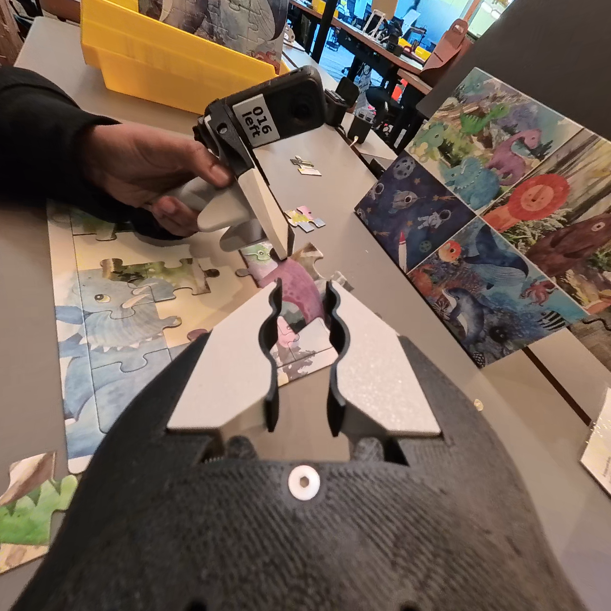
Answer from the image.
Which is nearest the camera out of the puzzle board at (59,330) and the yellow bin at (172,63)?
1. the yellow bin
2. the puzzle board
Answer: 2
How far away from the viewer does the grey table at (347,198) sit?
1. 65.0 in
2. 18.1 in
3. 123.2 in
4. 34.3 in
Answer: 2
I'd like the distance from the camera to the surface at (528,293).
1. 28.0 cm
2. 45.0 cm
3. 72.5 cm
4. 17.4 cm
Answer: 1
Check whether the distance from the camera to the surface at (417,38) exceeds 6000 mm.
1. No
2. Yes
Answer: 1
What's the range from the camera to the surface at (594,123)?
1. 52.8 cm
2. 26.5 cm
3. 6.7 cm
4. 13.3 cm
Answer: 2
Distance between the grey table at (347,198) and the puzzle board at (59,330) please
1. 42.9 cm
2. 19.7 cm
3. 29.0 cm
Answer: 1
